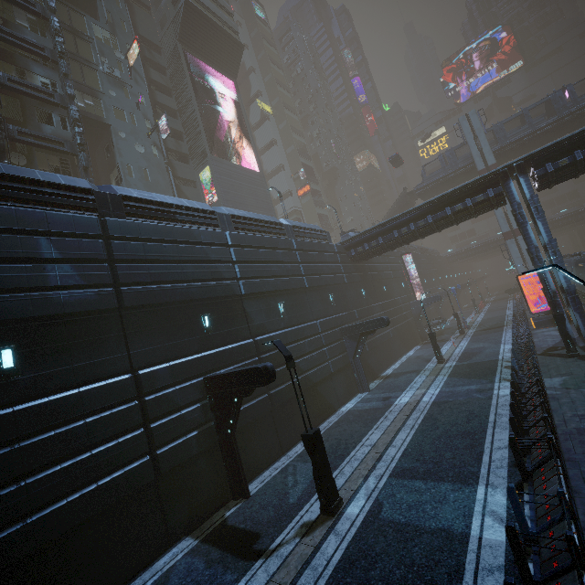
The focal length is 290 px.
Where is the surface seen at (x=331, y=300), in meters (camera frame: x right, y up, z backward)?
(3.00, -0.60, -22.56)

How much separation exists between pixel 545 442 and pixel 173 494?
39.5 ft

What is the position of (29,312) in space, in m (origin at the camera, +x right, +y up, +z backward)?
(-7.79, -0.58, -8.67)

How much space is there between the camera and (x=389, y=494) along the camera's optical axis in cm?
930

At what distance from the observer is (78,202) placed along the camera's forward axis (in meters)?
11.0

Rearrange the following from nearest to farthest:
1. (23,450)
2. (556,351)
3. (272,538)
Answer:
1. (23,450)
2. (272,538)
3. (556,351)

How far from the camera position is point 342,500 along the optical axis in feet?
30.8

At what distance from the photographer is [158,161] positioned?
1161 inches

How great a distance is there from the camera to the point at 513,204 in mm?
19141

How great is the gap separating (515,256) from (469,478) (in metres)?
38.5

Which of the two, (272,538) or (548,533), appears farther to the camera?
(272,538)

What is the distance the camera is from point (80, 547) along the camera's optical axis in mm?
8180

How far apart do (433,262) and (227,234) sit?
161ft

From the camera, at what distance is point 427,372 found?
21734 millimetres

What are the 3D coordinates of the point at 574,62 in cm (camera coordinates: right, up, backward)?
(7694, 6273, -7981)

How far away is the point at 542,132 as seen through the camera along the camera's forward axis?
119 feet

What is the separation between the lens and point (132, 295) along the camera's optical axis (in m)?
11.1

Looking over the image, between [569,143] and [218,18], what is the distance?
42843 millimetres

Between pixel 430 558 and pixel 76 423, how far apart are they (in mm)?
10084

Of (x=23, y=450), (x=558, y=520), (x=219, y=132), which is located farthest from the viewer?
(x=219, y=132)

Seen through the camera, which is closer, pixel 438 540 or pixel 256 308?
pixel 438 540

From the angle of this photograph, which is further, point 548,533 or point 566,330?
point 566,330

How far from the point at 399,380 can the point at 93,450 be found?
19003 mm
